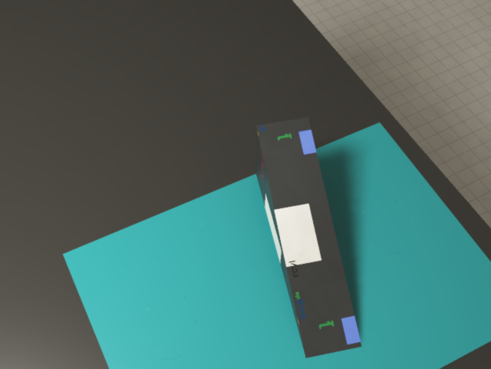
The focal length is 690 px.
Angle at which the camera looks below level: 55 degrees
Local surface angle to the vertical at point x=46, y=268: 90 degrees
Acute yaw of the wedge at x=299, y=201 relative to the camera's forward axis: 12 degrees
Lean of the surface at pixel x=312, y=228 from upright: 70 degrees
